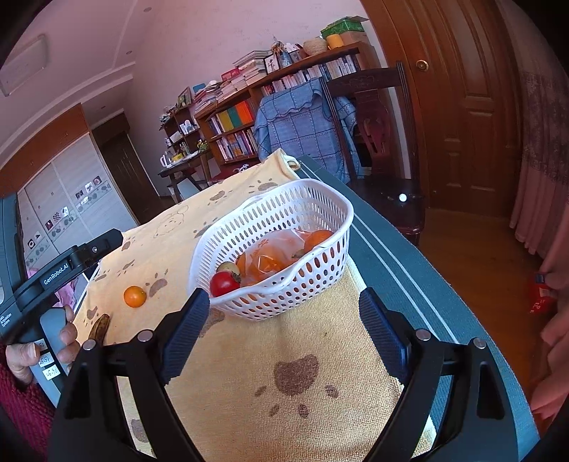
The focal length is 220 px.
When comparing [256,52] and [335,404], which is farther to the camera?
[256,52]

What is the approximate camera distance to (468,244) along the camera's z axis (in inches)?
35.62

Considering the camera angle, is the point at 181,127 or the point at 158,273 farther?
the point at 181,127

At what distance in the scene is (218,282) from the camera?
0.202 m

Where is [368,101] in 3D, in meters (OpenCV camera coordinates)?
(0.384, -0.582, 0.792)

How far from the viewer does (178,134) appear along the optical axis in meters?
2.336

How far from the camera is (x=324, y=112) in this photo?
93.6 cm

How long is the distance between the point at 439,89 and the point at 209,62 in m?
1.893

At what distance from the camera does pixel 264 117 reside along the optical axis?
3.814 ft

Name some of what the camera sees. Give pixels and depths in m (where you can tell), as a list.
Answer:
- yellow paw-print towel (249, 373): 0.173 m
- white perforated basket (313, 210): 0.277 m
- red tomato (224, 283): 0.201 m
- loose small orange (134, 296): 0.295 m
- wooden chair (384, 117): 0.801 m
- clear plastic bag (274, 256)

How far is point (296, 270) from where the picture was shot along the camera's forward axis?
0.144 metres

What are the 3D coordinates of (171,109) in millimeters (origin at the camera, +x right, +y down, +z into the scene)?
(-1350, -1510, 2116)

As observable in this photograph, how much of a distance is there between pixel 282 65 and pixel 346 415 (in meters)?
1.494

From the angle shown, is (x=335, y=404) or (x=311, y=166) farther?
(x=311, y=166)

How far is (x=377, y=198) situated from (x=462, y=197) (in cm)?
78.7

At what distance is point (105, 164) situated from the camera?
8.388ft

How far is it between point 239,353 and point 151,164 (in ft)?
16.827

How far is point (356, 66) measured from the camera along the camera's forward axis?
33.15 inches
